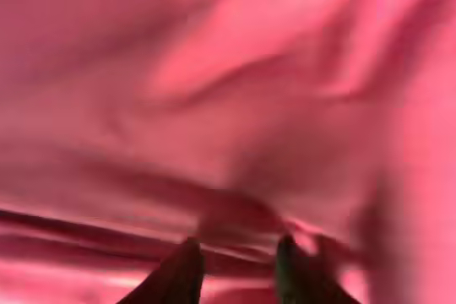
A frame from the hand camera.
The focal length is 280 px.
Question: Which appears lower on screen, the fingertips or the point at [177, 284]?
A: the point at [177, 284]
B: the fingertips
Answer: A

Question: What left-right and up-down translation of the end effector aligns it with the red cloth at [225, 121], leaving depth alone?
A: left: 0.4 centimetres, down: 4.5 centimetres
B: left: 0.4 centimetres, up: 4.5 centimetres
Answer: B

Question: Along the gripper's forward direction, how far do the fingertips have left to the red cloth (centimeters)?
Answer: 0.8 centimetres.

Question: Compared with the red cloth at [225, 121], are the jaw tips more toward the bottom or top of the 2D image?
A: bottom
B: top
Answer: A

